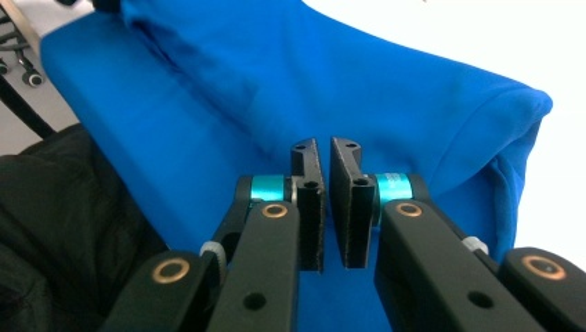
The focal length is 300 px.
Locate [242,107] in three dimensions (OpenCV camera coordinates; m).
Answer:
(-0.029, -0.034, 0.174)

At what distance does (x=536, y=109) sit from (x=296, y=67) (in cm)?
13.3

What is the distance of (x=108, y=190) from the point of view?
1.169 feet

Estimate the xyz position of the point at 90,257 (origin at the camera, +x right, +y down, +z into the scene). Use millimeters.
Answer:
(-218, 100, 321)

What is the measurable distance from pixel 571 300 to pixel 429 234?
0.078ft

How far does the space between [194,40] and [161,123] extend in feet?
0.208

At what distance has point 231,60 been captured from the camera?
0.649 feet

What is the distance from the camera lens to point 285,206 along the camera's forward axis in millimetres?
76

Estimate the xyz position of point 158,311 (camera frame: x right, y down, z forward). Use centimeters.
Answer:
(-2.2, 2.4, 4.8)

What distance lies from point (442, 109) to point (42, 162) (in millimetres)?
419

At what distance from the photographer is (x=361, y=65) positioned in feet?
0.634

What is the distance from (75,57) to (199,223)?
0.168 m

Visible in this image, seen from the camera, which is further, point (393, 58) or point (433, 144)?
point (393, 58)

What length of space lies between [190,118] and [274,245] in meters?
0.142

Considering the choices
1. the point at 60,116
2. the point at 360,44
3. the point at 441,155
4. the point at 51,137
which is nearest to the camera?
the point at 441,155

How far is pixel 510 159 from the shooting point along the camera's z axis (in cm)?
15.0

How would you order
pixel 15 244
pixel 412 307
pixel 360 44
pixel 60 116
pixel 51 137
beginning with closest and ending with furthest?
pixel 412 307, pixel 360 44, pixel 15 244, pixel 51 137, pixel 60 116

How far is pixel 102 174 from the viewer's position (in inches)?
14.28

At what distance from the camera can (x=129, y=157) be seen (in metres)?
0.172

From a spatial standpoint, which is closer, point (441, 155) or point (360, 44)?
point (441, 155)

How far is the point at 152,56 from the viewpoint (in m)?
0.214

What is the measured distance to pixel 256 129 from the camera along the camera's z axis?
16.5 centimetres

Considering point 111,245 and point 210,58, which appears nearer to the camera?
point 210,58
